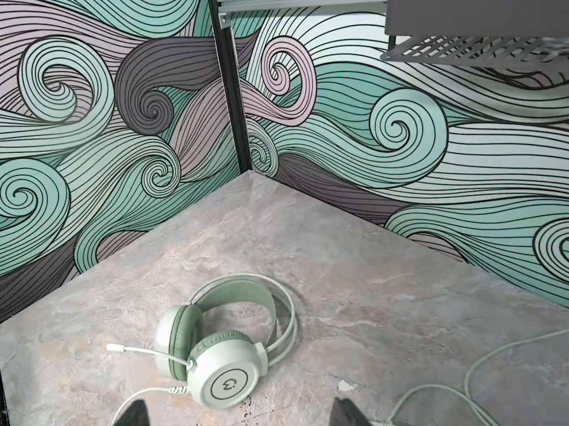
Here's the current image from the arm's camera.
Q1. Ignoring left-right and up-down, how far ahead of the fingers along the approach axis is the mint-green headphones at column 215, row 349? No need to be exact.
A1. Approximately 230 mm.

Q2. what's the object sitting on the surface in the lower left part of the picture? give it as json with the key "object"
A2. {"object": "headphones"}

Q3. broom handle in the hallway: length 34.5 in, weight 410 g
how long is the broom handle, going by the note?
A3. 34.5 in

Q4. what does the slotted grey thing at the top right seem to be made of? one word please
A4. metal

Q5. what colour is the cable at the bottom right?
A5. the cable is pale green.

